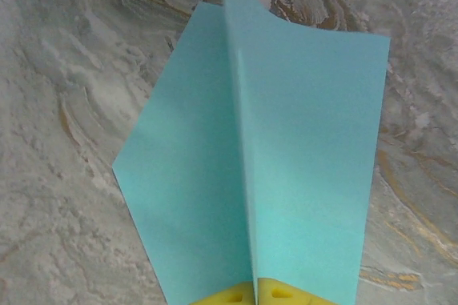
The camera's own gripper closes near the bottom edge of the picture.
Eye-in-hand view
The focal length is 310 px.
What up/down adjustment of the end effector, in its own frame, centers it on the paper at pixel (282, 186)?
Answer:
0.7 in up.
Measure the sideways offset of the paper at pixel (282, 186) from the jaws.
Answer:
0.4 in right.
How far must the end effector move forward until its tips are level with the paper at pixel (282, 186)?
[A] 2.9 in
[B] 1.4 in
[C] 0.7 in
Answer:
[B] 1.4 in
